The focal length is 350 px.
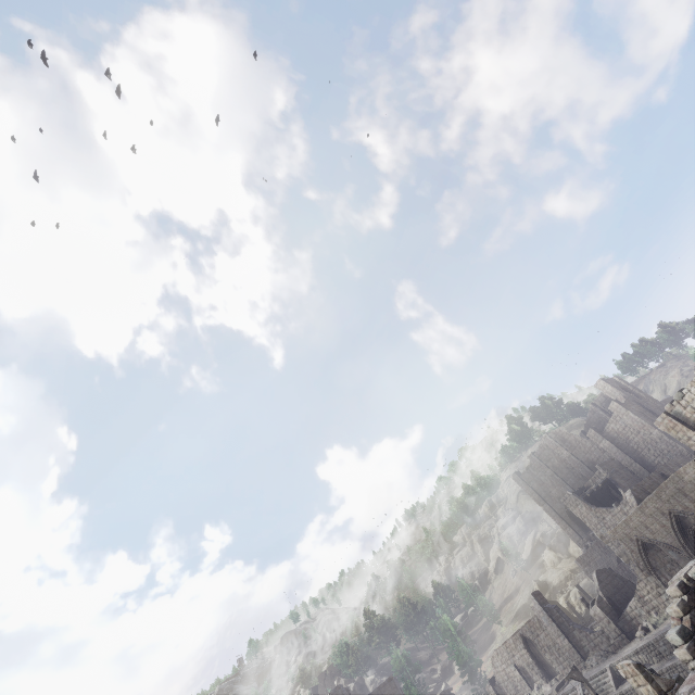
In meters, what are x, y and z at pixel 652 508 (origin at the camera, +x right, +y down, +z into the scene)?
(23.43, 12.41, 26.73)

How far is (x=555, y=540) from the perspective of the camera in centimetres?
7050

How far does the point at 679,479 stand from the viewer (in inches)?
974

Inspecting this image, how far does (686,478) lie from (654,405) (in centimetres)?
3121

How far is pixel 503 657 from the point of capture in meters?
39.1

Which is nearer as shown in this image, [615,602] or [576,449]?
[615,602]

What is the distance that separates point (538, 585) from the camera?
229 feet

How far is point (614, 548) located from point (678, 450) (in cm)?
1391

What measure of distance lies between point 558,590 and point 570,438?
38695mm

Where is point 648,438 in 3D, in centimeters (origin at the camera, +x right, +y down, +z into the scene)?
(3737, 1124, 4309)

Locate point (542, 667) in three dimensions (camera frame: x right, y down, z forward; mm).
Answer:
(20071, 32930, 35781)

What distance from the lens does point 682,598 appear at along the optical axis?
1612cm

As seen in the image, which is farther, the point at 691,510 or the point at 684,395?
the point at 691,510

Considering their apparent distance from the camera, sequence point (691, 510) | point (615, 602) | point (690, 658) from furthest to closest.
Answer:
point (615, 602) > point (691, 510) > point (690, 658)

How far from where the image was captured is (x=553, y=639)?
34.4m

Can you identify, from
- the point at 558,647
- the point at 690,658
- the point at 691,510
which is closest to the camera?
the point at 690,658

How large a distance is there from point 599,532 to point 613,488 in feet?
32.5

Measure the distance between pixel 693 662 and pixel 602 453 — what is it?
38.3 m

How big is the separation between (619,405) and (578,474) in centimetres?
1192

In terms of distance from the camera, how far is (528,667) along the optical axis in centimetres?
3669

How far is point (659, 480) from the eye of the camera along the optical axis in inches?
1304

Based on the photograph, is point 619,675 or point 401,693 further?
point 401,693

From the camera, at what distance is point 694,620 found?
15531mm
